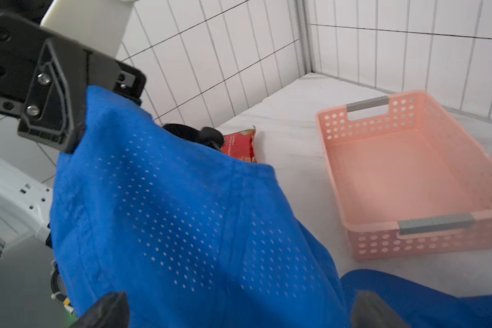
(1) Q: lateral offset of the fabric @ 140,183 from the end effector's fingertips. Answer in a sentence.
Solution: The left/right gap between the gripper fingers and the fabric @ 140,183 measures 4.9cm left.
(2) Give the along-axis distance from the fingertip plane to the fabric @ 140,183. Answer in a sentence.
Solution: The gripper's remaining advance to be level with the fabric @ 140,183 is 5.3cm.
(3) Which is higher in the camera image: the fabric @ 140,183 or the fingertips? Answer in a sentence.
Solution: In the camera image, the fabric @ 140,183 appears higher than the fingertips.
